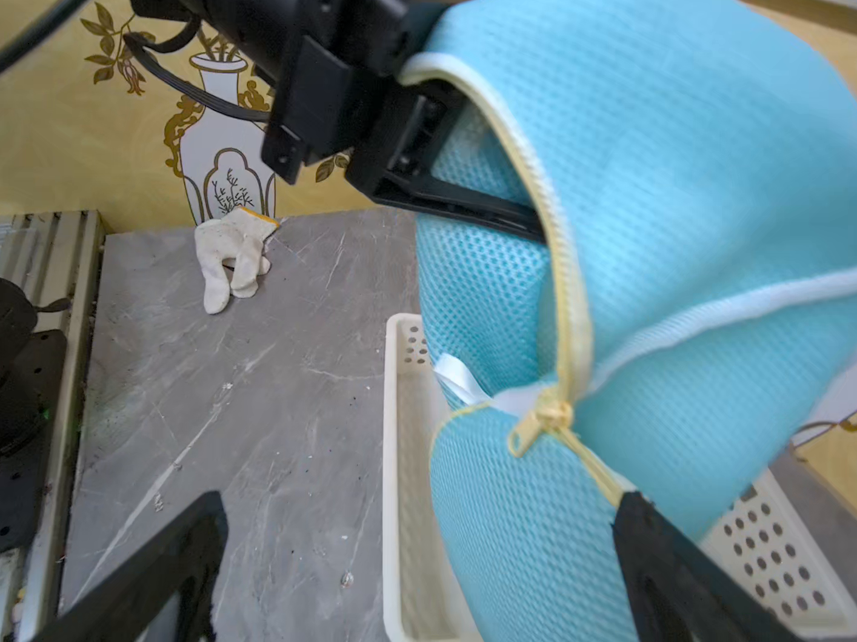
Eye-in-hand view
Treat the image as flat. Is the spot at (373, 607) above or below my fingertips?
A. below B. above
A
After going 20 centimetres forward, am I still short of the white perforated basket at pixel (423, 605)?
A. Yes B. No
B
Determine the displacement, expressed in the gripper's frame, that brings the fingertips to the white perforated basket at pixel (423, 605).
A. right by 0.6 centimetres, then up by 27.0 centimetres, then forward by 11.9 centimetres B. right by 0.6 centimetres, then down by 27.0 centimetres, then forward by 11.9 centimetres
B
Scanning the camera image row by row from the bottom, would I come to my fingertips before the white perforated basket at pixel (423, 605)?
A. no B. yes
A
